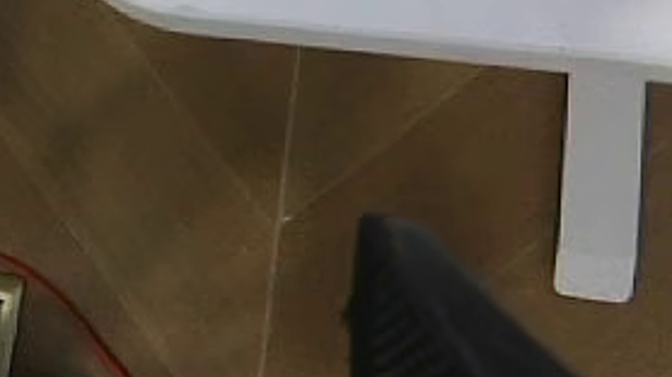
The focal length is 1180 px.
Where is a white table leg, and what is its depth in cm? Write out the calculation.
Pixel: (607, 100)
Edges: (564, 181), (638, 186)
Size in the image = sqrt((638 - 564)^2 + (186 - 181)^2) = 74 px
Actual size ≈ 6.2 cm
Distance = focal length * actual size / size in the image = 1180 * 6.2 / 74 = 98.9 cm
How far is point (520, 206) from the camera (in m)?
1.066
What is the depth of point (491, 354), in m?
0.091
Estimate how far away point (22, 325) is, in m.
1.081
